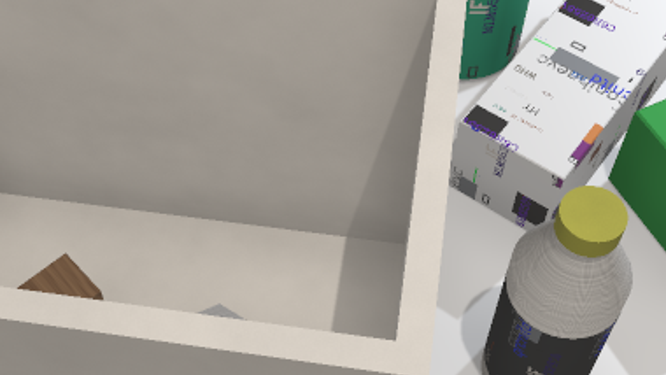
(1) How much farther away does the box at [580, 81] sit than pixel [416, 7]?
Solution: 160 millimeters, approximately.
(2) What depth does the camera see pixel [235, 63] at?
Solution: Roughly 539 millimeters.
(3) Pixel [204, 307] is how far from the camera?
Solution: Somewhere near 632 millimeters.
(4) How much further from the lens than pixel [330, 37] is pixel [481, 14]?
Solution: Around 164 millimeters deeper.
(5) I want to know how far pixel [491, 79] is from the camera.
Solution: 737 millimeters from the camera.
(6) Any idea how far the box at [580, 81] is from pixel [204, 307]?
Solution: Looks like 263 millimeters.
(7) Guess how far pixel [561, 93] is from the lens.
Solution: Close to 644 millimeters.
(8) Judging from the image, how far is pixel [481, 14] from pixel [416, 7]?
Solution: Best guess: 198 millimeters.
